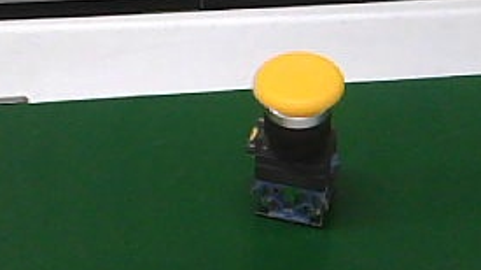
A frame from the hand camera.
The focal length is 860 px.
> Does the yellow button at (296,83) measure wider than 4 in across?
no
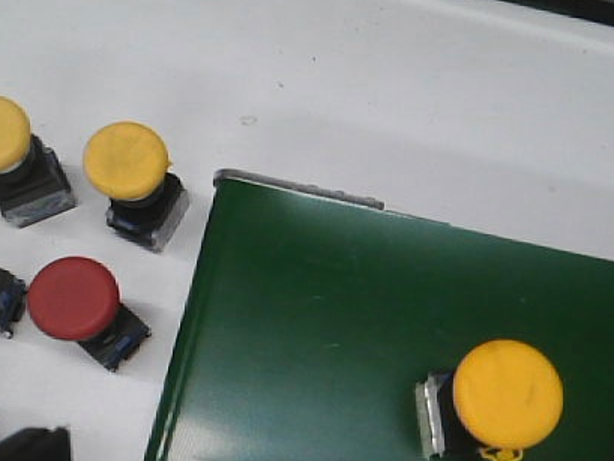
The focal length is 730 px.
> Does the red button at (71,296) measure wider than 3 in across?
no
